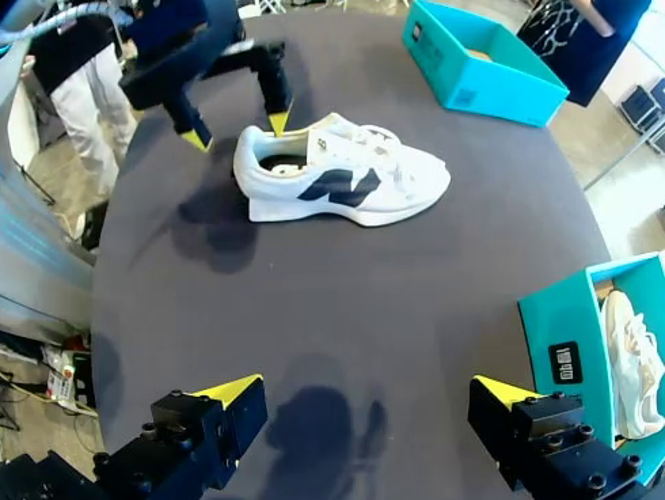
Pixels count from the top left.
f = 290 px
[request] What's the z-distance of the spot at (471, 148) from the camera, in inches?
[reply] 18.5 inches
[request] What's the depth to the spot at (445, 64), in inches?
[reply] 18.2 inches
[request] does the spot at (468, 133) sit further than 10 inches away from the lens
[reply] Yes
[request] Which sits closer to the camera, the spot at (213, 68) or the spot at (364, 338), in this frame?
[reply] The spot at (213, 68)
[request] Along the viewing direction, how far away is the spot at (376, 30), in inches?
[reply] 26.2 inches
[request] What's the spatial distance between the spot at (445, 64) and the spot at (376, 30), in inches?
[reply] 14.2 inches
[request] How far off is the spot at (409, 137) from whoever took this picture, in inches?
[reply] 18.3 inches
